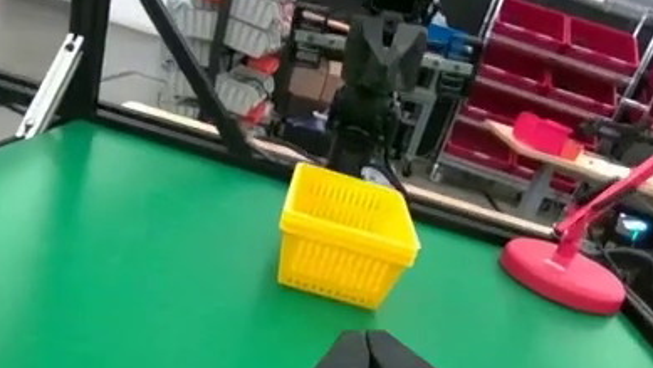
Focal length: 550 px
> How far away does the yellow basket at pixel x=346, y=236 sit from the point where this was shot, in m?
0.422 metres
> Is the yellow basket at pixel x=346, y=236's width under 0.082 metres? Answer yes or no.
no
